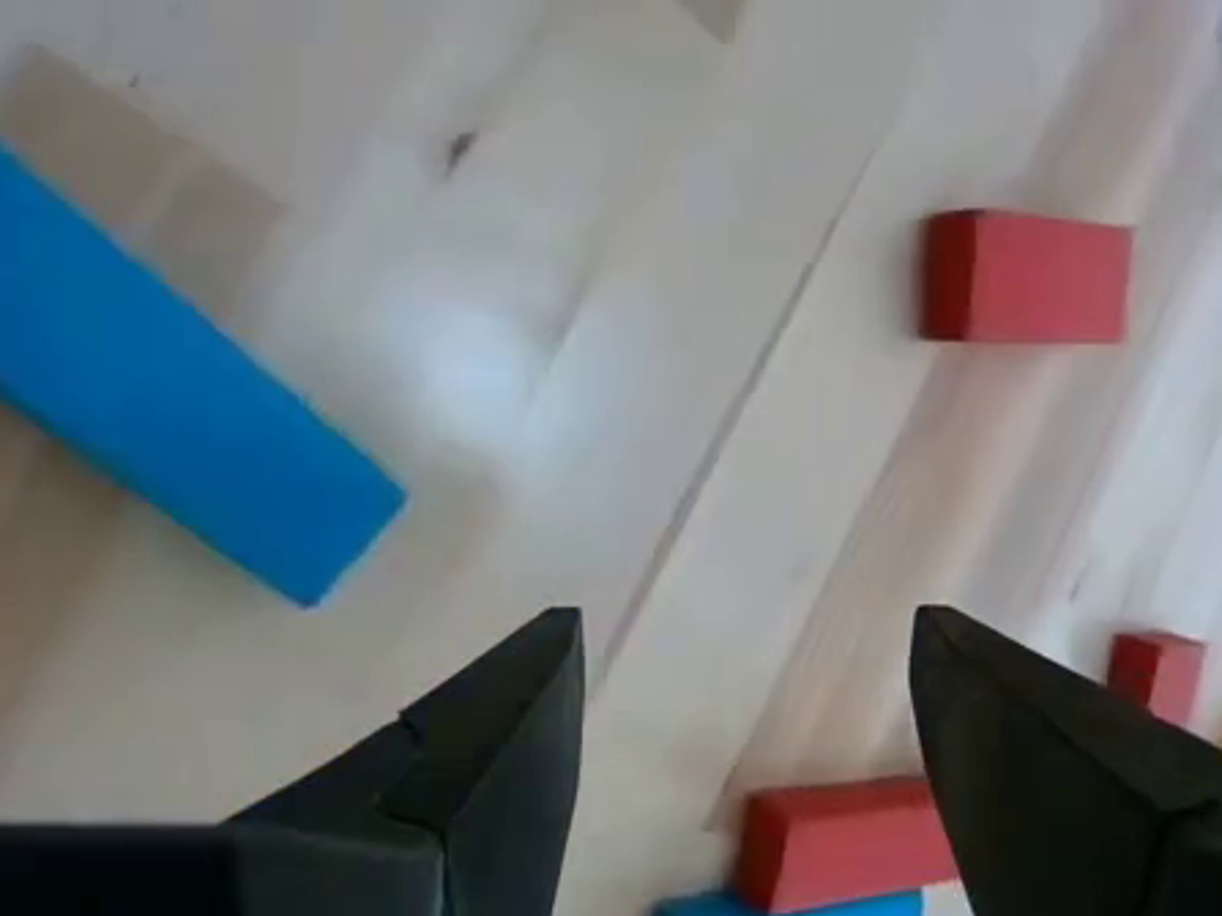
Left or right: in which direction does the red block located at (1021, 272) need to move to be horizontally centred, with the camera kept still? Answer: Left
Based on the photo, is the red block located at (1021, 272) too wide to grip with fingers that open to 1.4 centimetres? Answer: Yes
